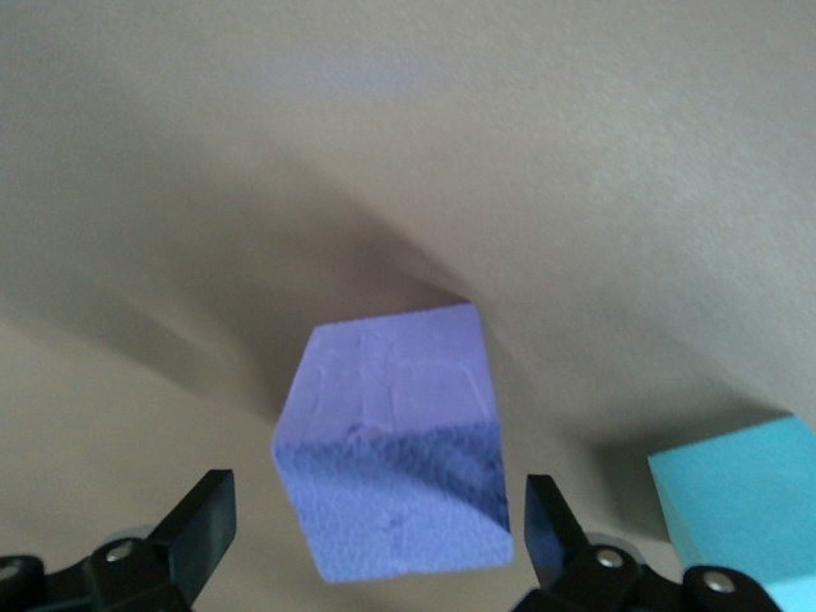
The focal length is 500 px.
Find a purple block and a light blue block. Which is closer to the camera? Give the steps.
Purple block: at (386, 445), depth ≈ 12.3 cm
Light blue block: at (737, 491), depth ≈ 17.9 cm
Comparison: 12.3 < 17.9
Answer: purple block
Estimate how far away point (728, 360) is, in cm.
18.2
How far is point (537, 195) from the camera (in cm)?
15.4
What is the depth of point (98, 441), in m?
0.205
